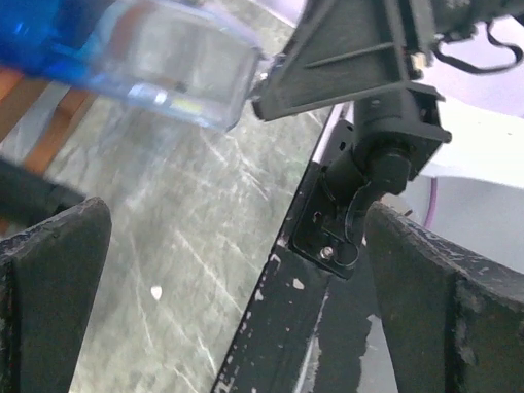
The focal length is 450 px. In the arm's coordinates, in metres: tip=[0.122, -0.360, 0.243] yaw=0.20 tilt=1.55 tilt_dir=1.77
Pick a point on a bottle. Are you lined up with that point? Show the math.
Bottle: at (83, 27)
Spot straight below the gripper: (117, 364)
Gap right in the picture ~ -0.071 m
Gap up in the picture ~ 0.107 m
Picture right, in the arm's axes = (cos(yaw), sin(yaw)) = (cos(0.20), sin(0.20)) = (0.980, 0.199)
Picture up, in the arm's axes = (-sin(yaw), cos(yaw)) = (-0.199, 0.980)
Move = gap right * picture right + gap up * picture up = -0.071 * (0.980, 0.199) + 0.107 * (-0.199, 0.980) = (-0.091, 0.091) m
New position = tip + move = (0.122, -0.360) + (-0.091, 0.091) = (0.031, -0.269) m
Distance to move = sqrt((-0.091)**2 + 0.091**2) = 0.129 m
Lined up (within 0.02 m)? 0.129 >= 0.02, so no
